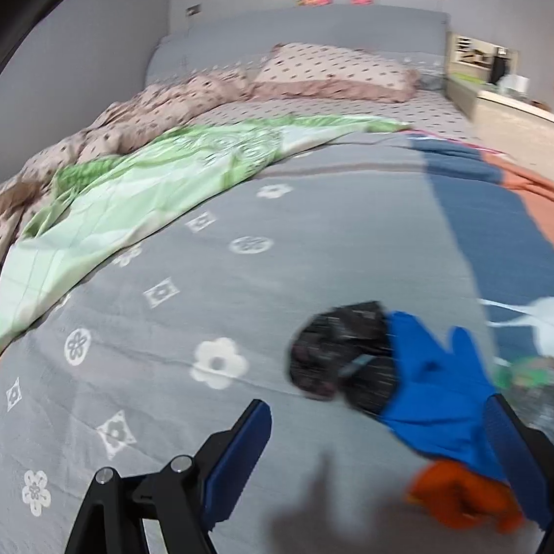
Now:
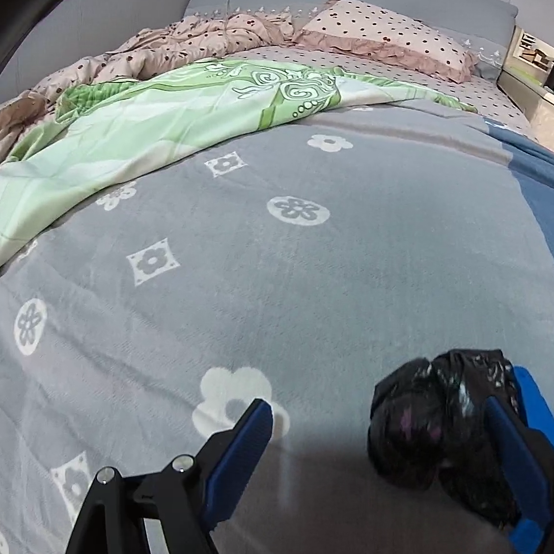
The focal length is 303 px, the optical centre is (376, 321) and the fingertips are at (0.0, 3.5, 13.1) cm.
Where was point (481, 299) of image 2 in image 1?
[383, 276]
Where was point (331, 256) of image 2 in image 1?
[273, 269]
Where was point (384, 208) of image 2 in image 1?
[311, 230]
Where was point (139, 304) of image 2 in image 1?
[156, 317]
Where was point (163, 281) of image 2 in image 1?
[170, 302]
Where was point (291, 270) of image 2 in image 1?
[247, 282]
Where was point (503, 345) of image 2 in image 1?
[397, 302]
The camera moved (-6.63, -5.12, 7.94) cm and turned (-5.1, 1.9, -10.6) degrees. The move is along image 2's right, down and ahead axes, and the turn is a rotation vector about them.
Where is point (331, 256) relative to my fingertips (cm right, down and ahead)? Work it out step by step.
Match in image 1: (273, 269)
Lens distortion: too large to triangulate
Estimated depth ≈ 18.8 cm
Right of the camera = (x - centre x) * depth / focal length = (331 - 376) * 18.8 / 303 = -2.8 cm
Down from the camera = (y - centre y) * depth / focal length = (256 - 321) * 18.8 / 303 = -4.0 cm
From the fingertips = (right, down, depth) - fingertips = (-2.8, -4.0, 18.8) - (0.0, 3.5, 13.1) = (-2.8, -7.5, 5.7) cm
Is that point where the fingertips would close? no
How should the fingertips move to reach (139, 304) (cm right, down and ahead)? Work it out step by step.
Match in image 1: (156, 317)
Lens distortion: too large to triangulate
Estimated depth ≈ 14.0 cm
Right of the camera ≈ -14.2 cm
Down from the camera ≈ -1.0 cm
From the fingertips = (right, down, depth) - fingertips = (-14.2, -1.0, 14.0) - (0.0, 3.5, 13.1) = (-14.2, -4.5, 0.9) cm
Is that point where the fingertips would close? no
